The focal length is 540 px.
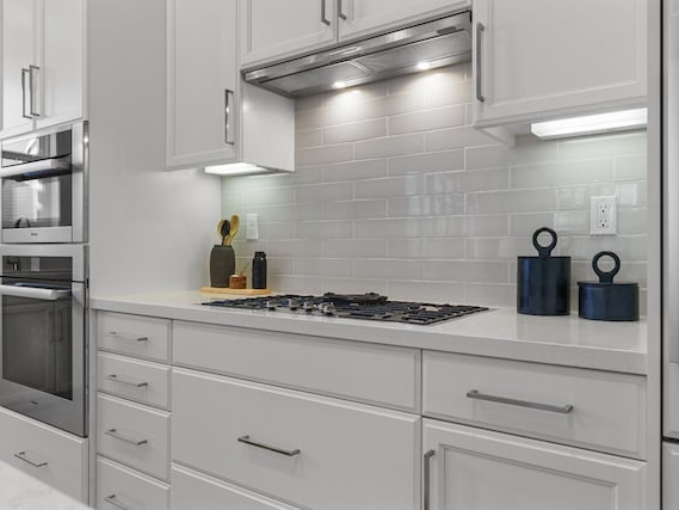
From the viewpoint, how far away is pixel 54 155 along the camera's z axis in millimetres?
2304

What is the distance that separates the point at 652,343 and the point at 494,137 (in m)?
0.88

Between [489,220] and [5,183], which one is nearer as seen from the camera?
[489,220]

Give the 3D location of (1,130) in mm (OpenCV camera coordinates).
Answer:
(-1645, -605, 2640)

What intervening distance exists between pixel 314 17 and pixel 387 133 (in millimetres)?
515

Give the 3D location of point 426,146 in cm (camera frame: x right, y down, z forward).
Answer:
(33, -41, 204)

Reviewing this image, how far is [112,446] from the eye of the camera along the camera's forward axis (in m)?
2.11

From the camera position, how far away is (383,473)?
135cm

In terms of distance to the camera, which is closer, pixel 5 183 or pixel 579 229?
pixel 579 229

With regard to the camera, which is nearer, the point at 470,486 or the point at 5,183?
the point at 470,486

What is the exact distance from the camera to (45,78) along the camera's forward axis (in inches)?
93.1

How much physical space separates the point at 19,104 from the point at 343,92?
5.00 ft

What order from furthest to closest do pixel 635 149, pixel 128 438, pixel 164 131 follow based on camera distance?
1. pixel 164 131
2. pixel 128 438
3. pixel 635 149

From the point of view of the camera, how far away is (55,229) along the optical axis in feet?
7.50

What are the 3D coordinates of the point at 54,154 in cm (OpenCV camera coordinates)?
(-121, -43, 230)

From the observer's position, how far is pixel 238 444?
1.68 meters

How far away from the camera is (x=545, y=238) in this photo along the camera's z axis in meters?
1.79

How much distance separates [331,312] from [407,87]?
3.27 feet

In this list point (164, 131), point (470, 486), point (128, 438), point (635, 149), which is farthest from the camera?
point (164, 131)

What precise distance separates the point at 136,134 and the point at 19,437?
1.48m

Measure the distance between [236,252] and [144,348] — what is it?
776mm

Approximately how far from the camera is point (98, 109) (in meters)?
2.20

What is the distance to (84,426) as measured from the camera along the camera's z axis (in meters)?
2.17
